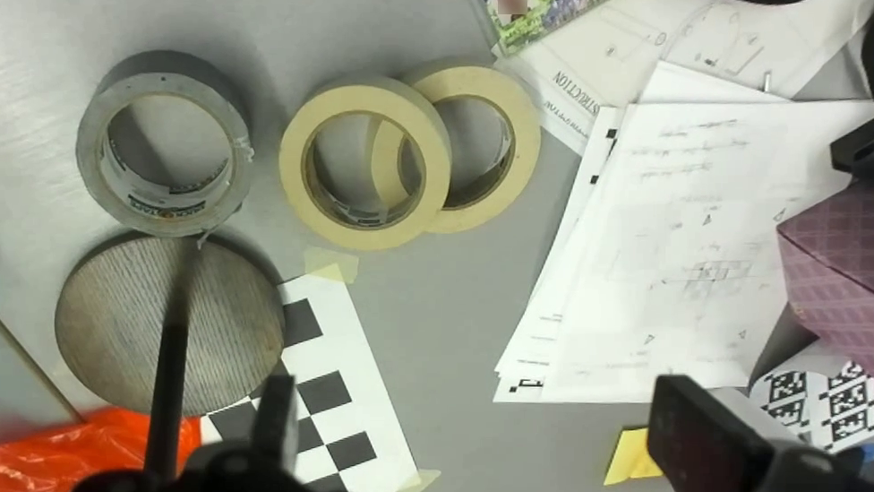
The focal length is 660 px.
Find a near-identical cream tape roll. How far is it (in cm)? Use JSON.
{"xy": [379, 97], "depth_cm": 39.4}
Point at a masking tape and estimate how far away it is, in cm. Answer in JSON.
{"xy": [478, 202], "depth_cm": 47.0}
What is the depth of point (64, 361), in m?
0.510
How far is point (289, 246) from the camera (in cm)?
49.6
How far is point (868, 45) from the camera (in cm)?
46.0
